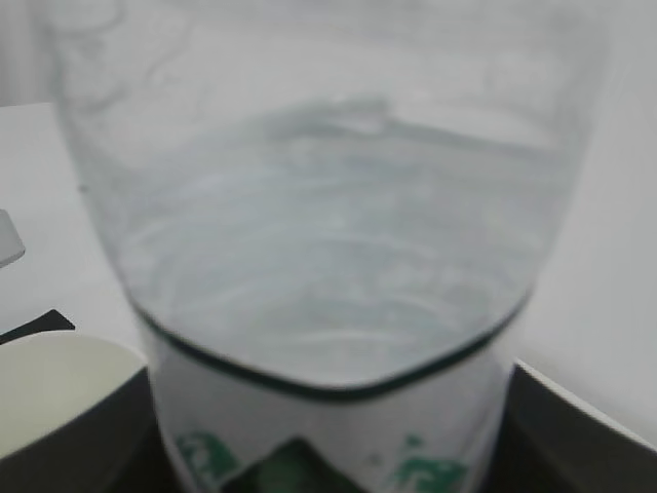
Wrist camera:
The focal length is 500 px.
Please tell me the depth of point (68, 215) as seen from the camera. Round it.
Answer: 0.54 m.
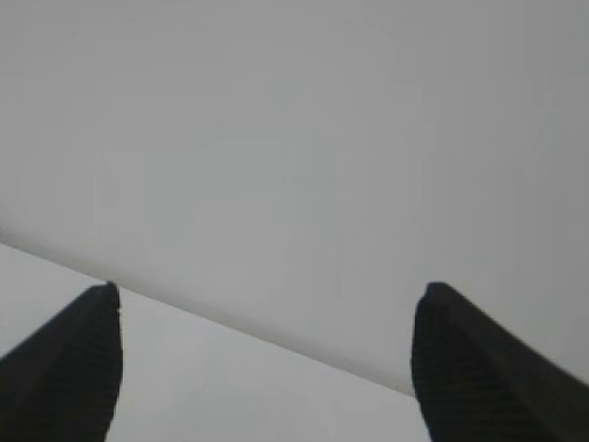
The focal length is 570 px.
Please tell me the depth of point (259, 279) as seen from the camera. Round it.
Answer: 0.51 m.
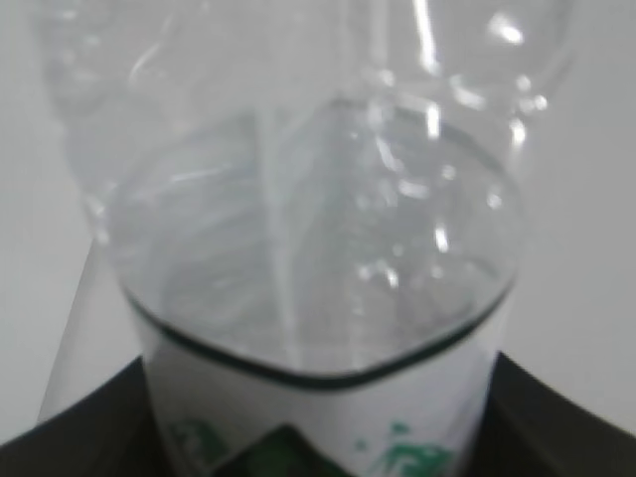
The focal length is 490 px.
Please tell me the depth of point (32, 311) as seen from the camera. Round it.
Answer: 0.46 m.
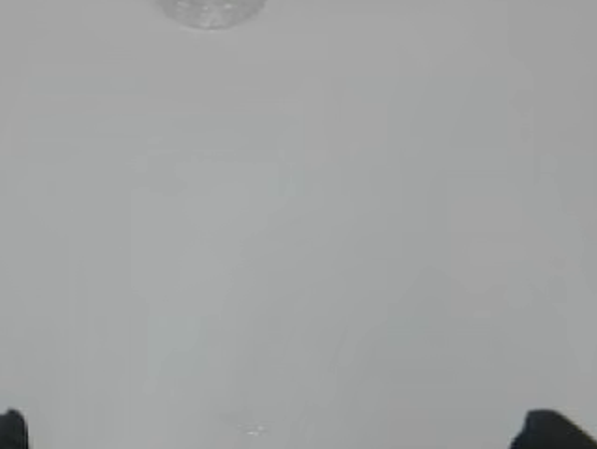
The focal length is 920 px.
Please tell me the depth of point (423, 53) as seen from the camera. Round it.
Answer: 0.52 m.
